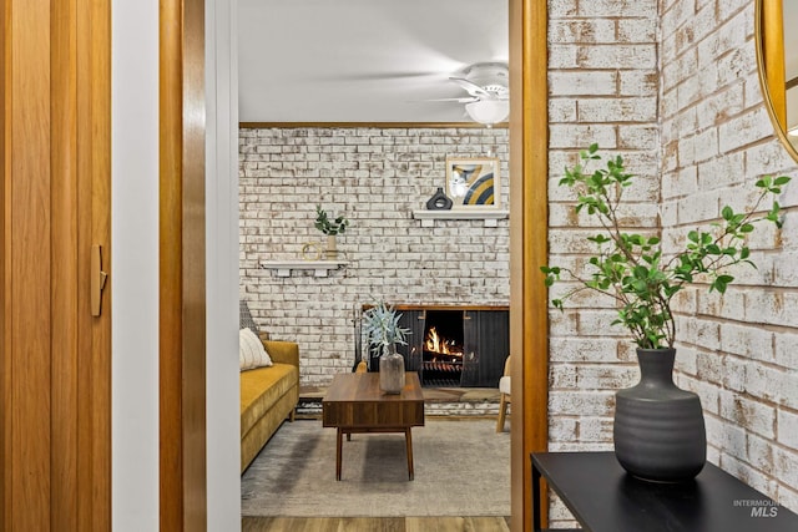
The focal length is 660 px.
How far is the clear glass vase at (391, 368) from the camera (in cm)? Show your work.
Edges: (392, 343), (392, 394)
Physical span: about 30.8 cm
Span in the image = 394 - 343 = 51 px
Depth = focal length * physical span / span in the image = 660 * 30.8 / 51 = 398.6 cm
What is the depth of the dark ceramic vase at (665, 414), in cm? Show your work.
Edges: (659, 348), (659, 482)
Physical span: about 23.9 cm
Span in the image = 482 - 348 = 134 px
Depth = focal length * physical span / span in the image = 660 * 23.9 / 134 = 117.7 cm
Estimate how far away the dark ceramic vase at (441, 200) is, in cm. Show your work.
Edges: (425, 203), (453, 203)
Physical span: about 25.2 cm
Span in the image = 453 - 425 = 28 px
Depth = focal length * physical span / span in the image = 660 * 25.2 / 28 = 594.0 cm
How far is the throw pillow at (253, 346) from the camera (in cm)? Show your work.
Edges: (248, 327), (248, 370)
Physical span: about 32.3 cm
Span in the image = 370 - 327 = 43 px
Depth = focal length * physical span / span in the image = 660 * 32.3 / 43 = 495.8 cm
